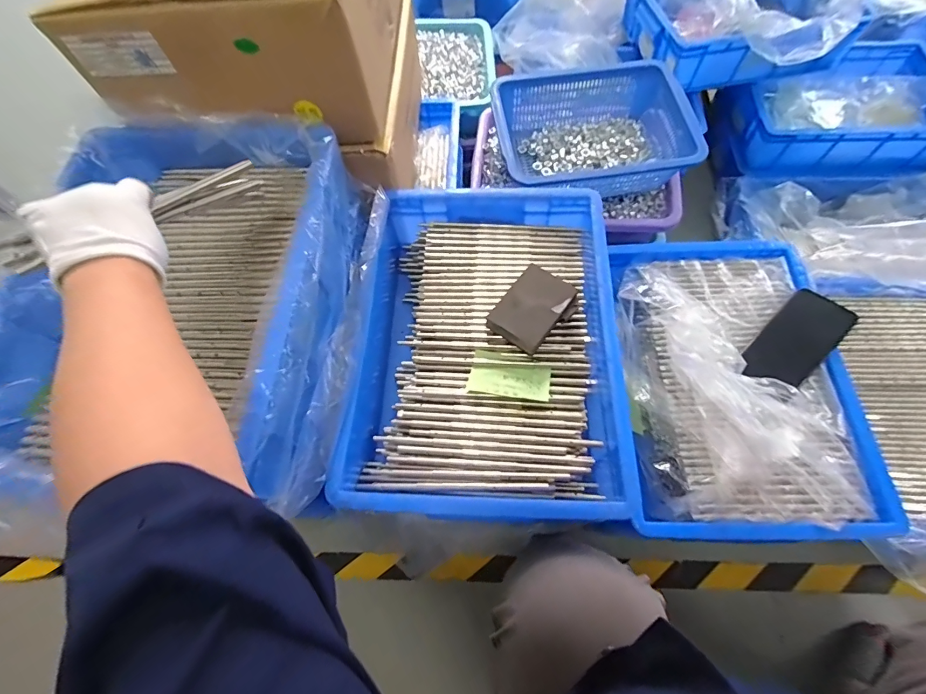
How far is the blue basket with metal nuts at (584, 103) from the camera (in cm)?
68.8
